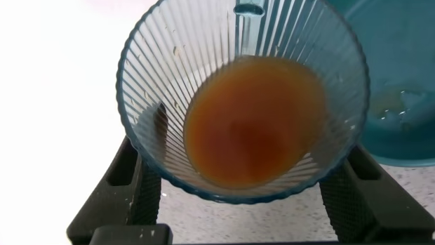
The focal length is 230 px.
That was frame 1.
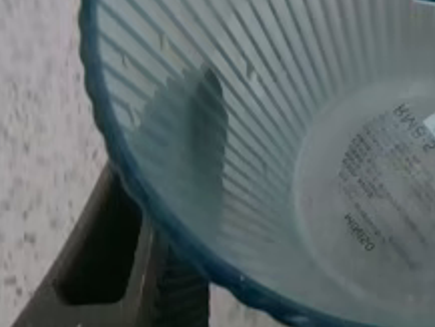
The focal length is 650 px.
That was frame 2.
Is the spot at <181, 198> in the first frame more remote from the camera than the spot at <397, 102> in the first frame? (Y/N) Y.
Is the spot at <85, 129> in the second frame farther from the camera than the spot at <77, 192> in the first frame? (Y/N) N.
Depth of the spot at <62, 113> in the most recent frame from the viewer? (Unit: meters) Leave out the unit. 0.308
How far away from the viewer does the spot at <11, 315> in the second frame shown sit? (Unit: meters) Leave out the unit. 0.282
